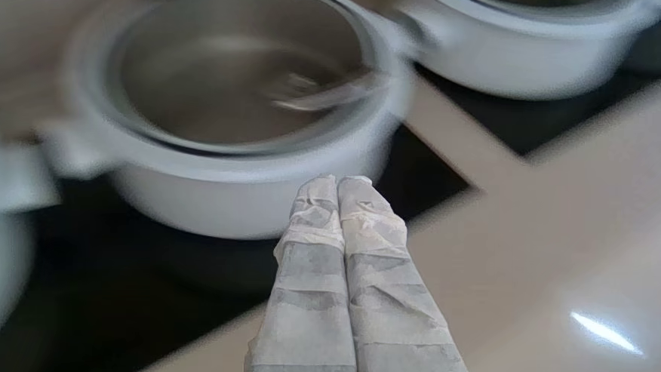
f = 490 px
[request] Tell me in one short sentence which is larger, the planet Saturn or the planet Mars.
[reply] Saturn is much larger than Mars.
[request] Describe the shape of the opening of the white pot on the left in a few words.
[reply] Round, like a circle
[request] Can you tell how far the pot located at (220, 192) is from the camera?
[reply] approx. 43.6 cm
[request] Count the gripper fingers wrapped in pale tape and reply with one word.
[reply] Two
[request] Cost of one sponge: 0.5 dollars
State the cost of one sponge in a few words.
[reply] 0.5 dollars
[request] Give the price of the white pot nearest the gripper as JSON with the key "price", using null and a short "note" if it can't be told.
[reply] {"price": null, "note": "The photo doesn't show what the pot cost."}
